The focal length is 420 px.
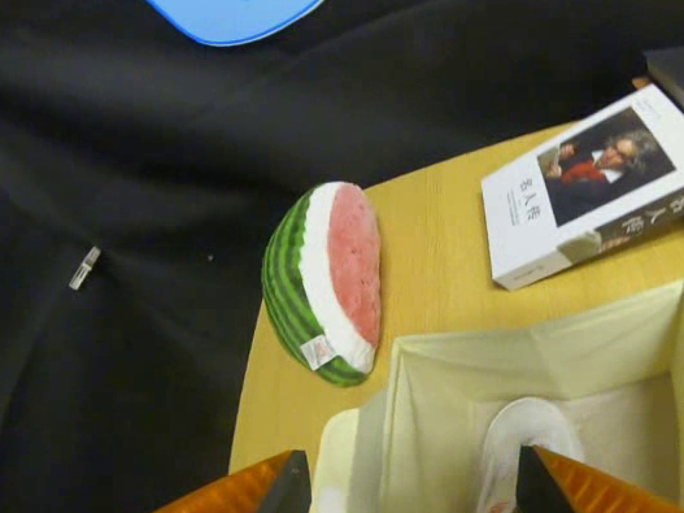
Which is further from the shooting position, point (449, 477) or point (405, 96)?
point (405, 96)

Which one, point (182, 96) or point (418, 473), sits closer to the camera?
point (418, 473)

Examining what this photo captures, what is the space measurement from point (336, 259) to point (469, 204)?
0.681 feet

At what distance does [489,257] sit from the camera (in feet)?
1.585

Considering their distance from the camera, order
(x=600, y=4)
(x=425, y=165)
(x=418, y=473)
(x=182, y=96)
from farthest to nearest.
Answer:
(x=425, y=165), (x=182, y=96), (x=600, y=4), (x=418, y=473)

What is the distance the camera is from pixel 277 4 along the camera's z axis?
517 millimetres

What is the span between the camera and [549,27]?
0.501 meters

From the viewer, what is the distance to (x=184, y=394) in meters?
0.864

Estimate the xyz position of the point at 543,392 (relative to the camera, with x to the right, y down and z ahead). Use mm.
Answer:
(175, 137, 327)

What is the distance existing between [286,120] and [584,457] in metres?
0.674

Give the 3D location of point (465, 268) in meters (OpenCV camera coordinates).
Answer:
(0.148, 0.015, 0.497)

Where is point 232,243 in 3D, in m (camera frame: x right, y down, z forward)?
(-0.229, -0.034, 0.874)

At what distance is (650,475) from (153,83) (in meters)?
0.872

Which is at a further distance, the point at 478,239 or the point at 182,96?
the point at 182,96

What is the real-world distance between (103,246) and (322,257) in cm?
62.1

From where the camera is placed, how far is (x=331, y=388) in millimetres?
527

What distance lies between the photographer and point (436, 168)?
63.9 cm

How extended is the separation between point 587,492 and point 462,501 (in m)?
0.290

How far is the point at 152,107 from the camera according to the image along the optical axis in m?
0.638

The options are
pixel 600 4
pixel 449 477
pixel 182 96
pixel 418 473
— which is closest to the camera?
pixel 418 473

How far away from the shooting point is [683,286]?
190 mm

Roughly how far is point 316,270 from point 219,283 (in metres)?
0.473

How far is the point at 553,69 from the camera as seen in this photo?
0.557 meters
